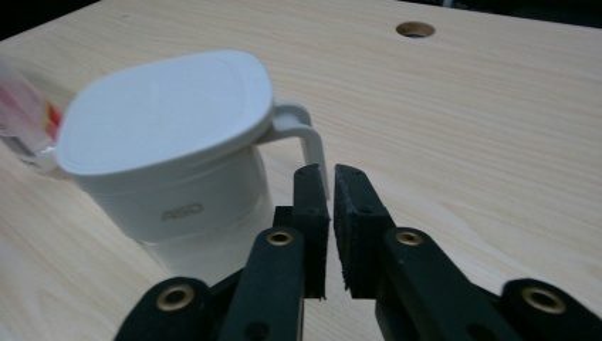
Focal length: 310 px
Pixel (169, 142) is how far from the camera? That's 11.4cm.
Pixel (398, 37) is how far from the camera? That's 39.0cm.
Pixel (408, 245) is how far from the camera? That's 6.8cm.
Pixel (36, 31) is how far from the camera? That's 48.7cm.
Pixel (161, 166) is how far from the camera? That's 10.9cm.
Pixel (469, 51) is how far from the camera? That's 35.7cm.
